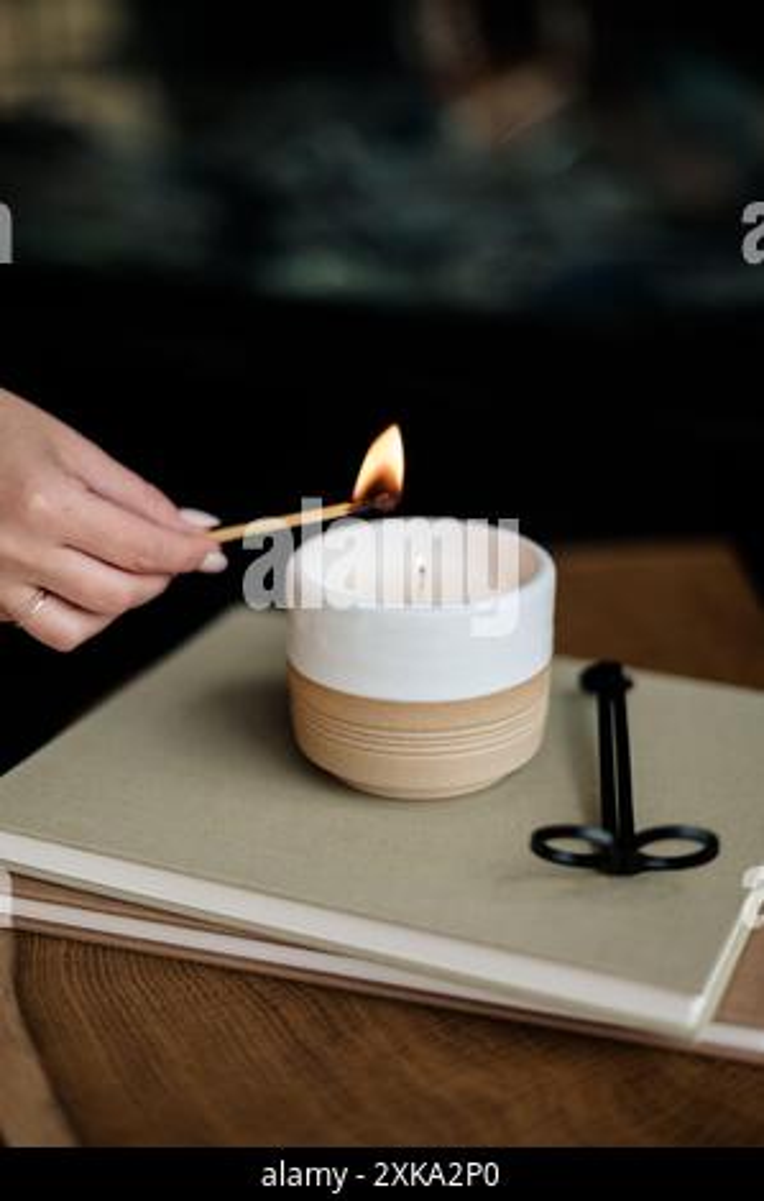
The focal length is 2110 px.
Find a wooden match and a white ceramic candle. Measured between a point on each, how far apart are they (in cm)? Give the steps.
Wooden match: pixel (305, 517), depth ≈ 72.1 cm
White ceramic candle: pixel (420, 652), depth ≈ 66.9 cm
Difference in the image plane ≈ 5.9 cm
Depth difference = 72.1 - 66.9 = 5.2 cm
Straight-line distance = √(difference in the image plane² + depth difference²) = √(5.9² + 5.2²) = 7.9 cm
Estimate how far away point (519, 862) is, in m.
0.666
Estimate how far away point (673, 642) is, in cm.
90.0
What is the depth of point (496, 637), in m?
0.675
